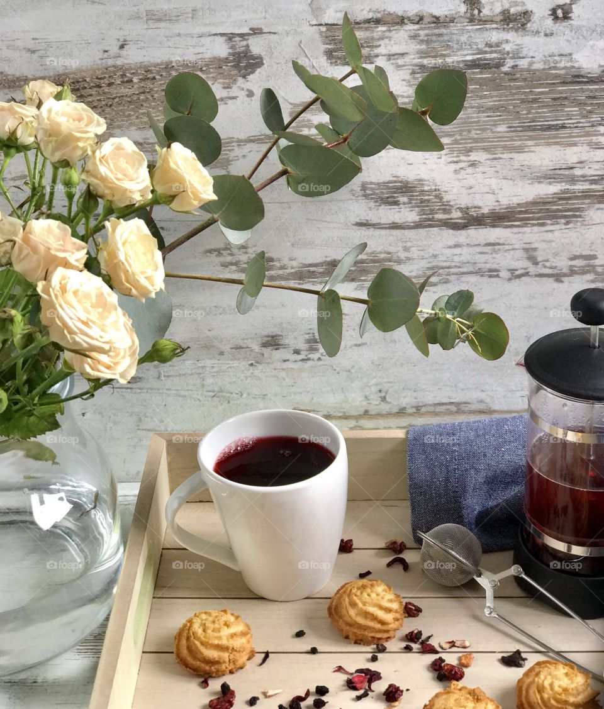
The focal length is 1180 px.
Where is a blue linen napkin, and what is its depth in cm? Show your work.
Location: (469, 477)
Opposite edges: (440, 423), (507, 548)
Size in pixels = √((507 − 440)² + (548 − 423)²) = 142 px
Real size ≈ 9.5 cm
Distance from the camera = focal length × real size / size in pixels = 1180 × 9.5 / 142 = 78.9 cm
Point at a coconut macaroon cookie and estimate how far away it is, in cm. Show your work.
Location: (213, 643)
Opposite edges: (174, 647), (251, 640)
Size in pixels = √((251 − 174)² + (647 − 640)²) = 77 px
Real size ≈ 4.5 cm
Distance from the camera = focal length × real size / size in pixels = 1180 × 4.5 / 77 = 69.0 cm
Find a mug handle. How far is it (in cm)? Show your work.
Location: (188, 536)
Opposite edges: (177, 487), (236, 570)
Size in pixels = √((236 − 177)² + (570 − 487)²) = 102 px
Real size ≈ 6.5 cm
Distance from the camera = focal length × real size / size in pixels = 1180 × 6.5 / 102 = 75.2 cm
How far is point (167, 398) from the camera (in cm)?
88.0
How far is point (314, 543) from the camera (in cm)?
72.3
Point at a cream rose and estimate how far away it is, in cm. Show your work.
Location: (89, 324)
Opposite edges: (53, 273), (128, 379)
Size in pixels = √((128 − 53)² + (379 − 273)²) = 130 px
Real size ≈ 6.2 cm
Distance from the camera = focal length × real size / size in pixels = 1180 × 6.2 / 130 = 56.3 cm
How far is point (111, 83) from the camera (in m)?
0.778
